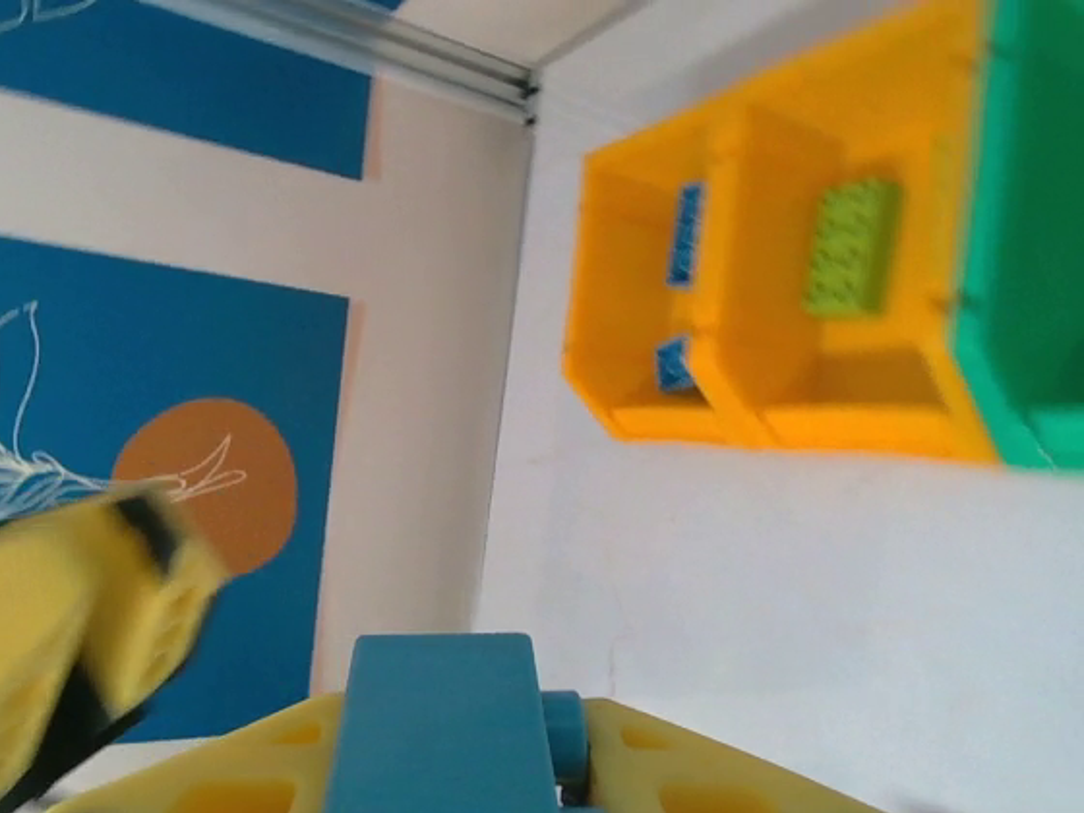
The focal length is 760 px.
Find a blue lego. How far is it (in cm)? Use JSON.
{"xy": [426, 775], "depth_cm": 6.4}
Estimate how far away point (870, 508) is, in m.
0.375
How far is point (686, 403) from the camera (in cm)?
44.4
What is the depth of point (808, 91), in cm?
35.1
